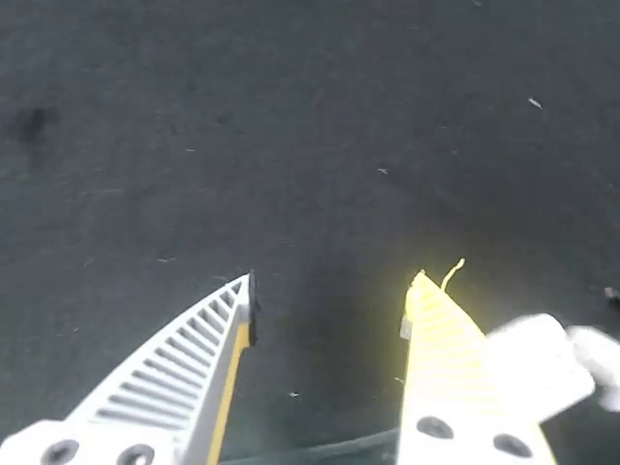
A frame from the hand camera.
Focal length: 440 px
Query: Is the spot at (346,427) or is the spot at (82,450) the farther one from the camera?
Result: The spot at (346,427).
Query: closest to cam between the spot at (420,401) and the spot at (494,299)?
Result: The spot at (420,401).
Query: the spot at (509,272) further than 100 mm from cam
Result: Yes.
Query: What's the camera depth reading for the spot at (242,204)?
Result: 189 mm.
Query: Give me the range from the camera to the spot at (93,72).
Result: 199 mm.
